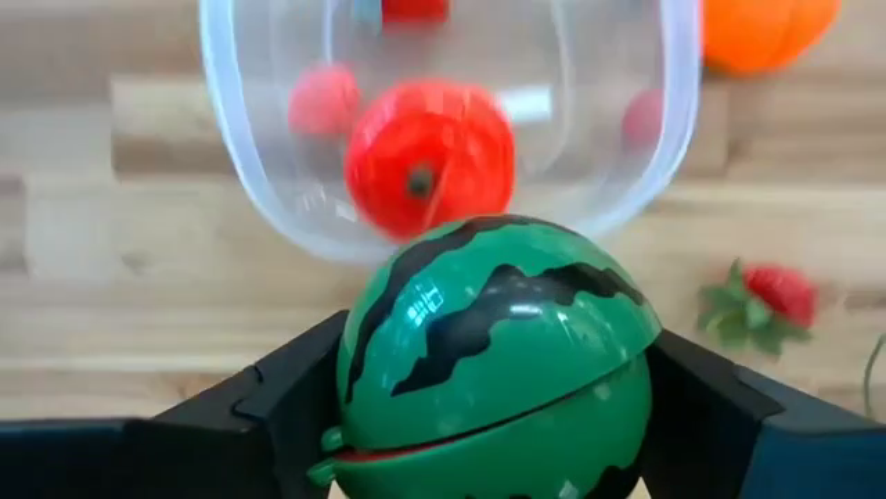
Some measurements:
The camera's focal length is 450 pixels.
### How far is the striped green toy watermelon ball seen at <494, 363> from my fingertips?
1.8 inches.

